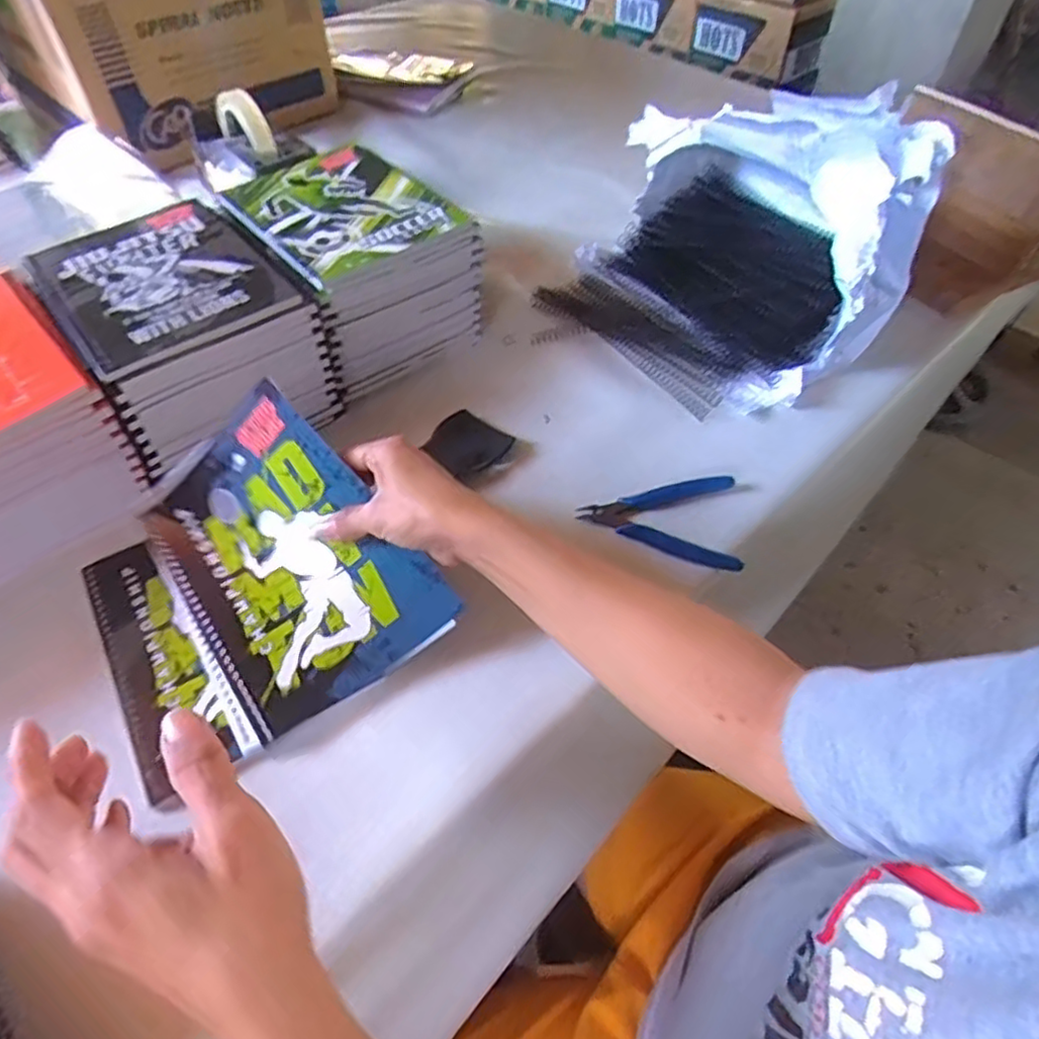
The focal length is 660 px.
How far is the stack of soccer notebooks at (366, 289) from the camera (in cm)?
62.8
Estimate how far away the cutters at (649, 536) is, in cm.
51.0
